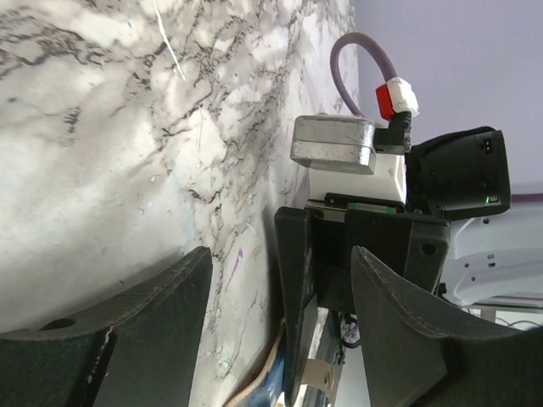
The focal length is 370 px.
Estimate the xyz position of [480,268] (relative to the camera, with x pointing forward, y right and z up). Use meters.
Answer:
(0.399, 0.238, -0.074)

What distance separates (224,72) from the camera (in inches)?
7.26

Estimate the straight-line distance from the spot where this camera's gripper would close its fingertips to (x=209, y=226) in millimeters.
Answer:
41

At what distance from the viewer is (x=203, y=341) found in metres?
0.168

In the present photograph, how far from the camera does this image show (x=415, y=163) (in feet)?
0.919

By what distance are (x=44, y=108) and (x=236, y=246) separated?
120 mm

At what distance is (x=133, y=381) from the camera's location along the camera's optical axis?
0.077 meters

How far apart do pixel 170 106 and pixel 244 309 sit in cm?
12.0

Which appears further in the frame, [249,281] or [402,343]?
[249,281]

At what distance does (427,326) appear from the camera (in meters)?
0.068

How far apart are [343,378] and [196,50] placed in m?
0.486

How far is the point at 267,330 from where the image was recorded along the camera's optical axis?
0.242 metres

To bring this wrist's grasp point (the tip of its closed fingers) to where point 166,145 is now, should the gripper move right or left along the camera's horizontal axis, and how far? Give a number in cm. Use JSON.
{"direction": "left", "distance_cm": 4.3}

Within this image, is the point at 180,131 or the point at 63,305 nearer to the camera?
the point at 63,305

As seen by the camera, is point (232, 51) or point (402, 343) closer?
point (402, 343)

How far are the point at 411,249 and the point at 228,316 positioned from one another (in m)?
0.107

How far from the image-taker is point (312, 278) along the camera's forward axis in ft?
0.806

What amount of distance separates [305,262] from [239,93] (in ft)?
0.347

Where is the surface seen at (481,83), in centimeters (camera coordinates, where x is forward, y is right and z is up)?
(62.0, 37.0, 21.2)

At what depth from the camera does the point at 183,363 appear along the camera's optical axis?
110mm

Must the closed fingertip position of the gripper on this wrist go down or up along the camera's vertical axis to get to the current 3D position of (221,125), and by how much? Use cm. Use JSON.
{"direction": "up", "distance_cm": 5.9}

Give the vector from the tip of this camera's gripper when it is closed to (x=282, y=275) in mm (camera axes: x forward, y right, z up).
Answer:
(83, 4, -25)

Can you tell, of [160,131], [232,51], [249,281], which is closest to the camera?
[160,131]

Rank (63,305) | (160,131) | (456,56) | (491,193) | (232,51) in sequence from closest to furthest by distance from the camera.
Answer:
(63,305), (160,131), (232,51), (491,193), (456,56)

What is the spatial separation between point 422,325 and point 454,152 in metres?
0.224

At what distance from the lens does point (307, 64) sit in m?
0.332

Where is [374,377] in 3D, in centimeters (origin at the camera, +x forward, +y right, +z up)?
(10.3, 3.0, -5.0)
